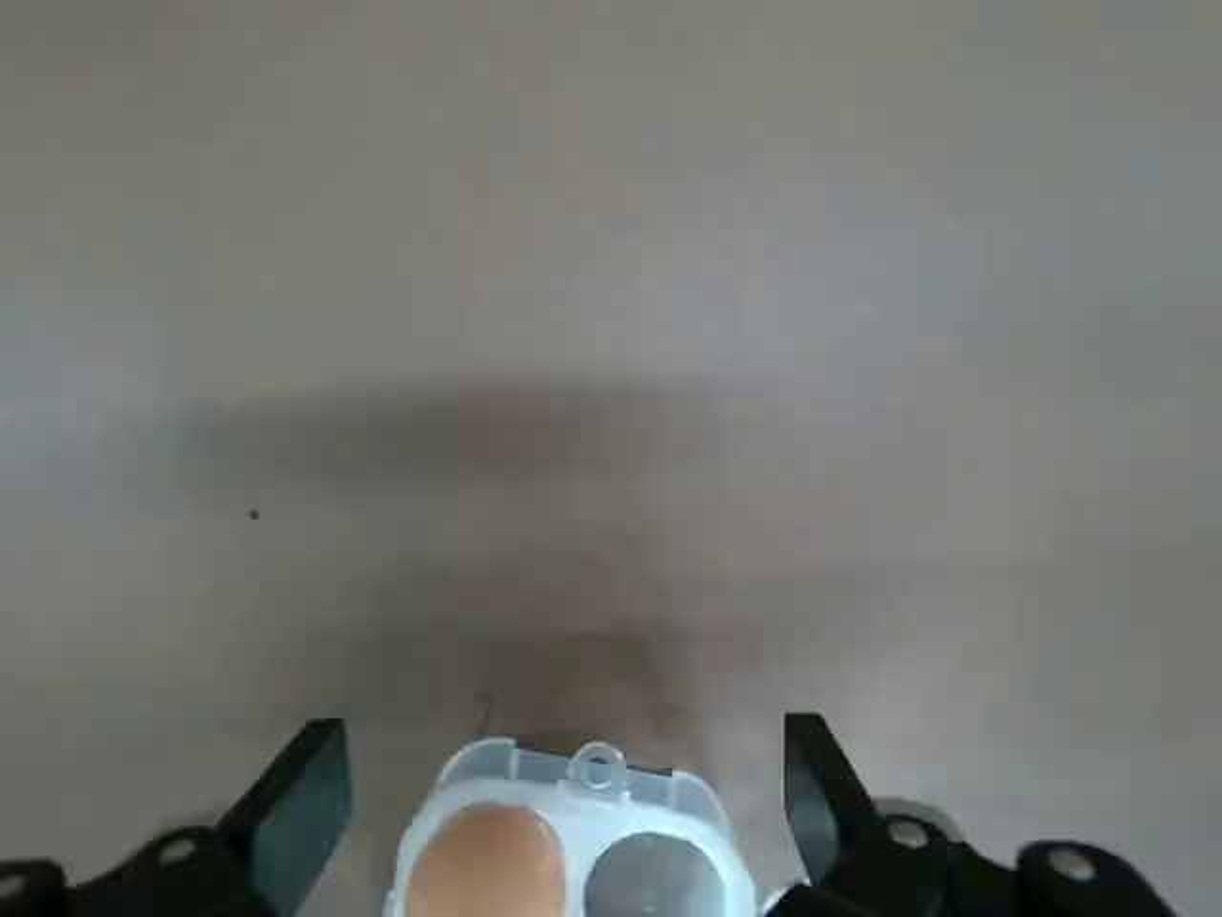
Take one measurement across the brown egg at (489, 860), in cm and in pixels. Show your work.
Actual size ≈ 3.9 cm
Edge pixels: (417, 860), (562, 860)
Size in the image = 562 − 417 = 145 px
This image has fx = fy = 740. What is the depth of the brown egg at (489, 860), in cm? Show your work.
Depth = focal length × actual size ÷ size in the image = 740 × 3.9 ÷ 145 = 19.9 cm
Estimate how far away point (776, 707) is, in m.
0.233
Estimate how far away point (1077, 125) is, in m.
0.213
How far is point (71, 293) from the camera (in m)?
0.225
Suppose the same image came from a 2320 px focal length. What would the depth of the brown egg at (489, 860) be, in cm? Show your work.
Depth = focal length × actual size ÷ size in the image = 2320 × 3.9 ÷ 145 = 62.4 cm
